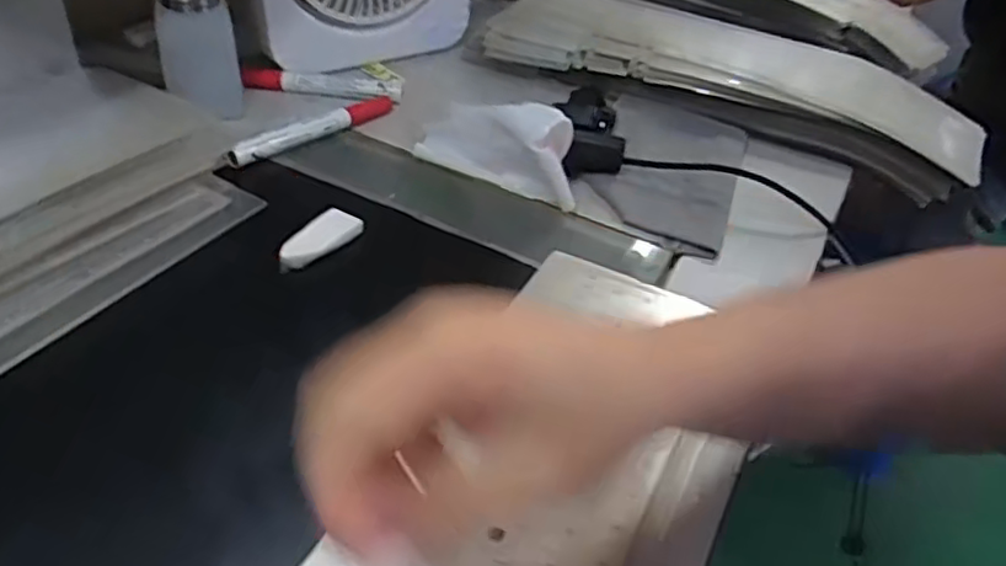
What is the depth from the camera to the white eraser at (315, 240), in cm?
46.5
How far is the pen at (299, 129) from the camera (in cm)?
56.9
